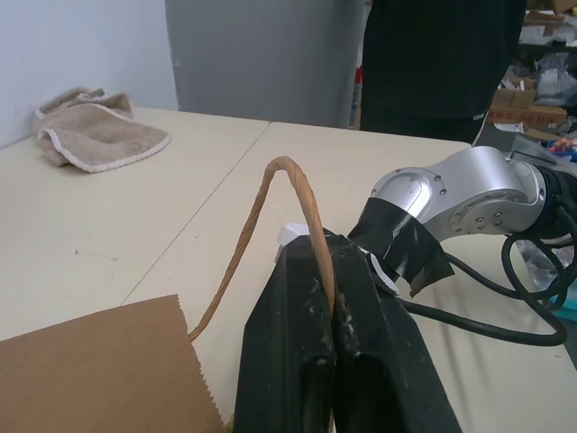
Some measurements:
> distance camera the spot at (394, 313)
about 6.5 centimetres
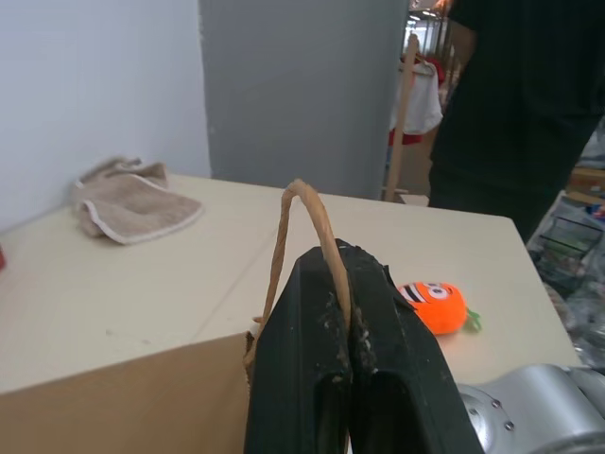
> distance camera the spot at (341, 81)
about 93.0 centimetres
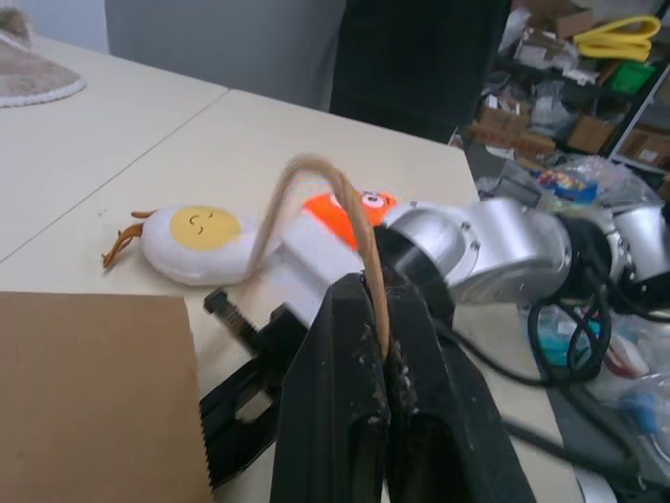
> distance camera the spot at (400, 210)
about 23.5 centimetres
